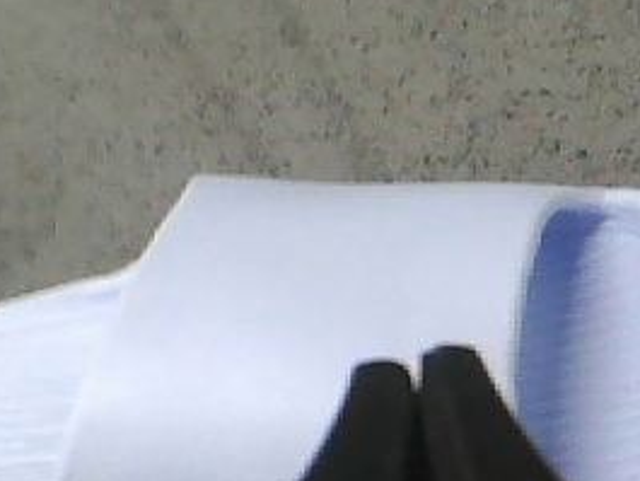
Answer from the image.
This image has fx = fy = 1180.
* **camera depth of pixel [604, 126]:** 12 inches
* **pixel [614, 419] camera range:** 8 inches
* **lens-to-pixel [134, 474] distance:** 8 inches
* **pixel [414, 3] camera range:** 15 inches
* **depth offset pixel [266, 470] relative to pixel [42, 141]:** -9 inches
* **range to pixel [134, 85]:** 17 inches
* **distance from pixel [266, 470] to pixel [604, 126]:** 5 inches
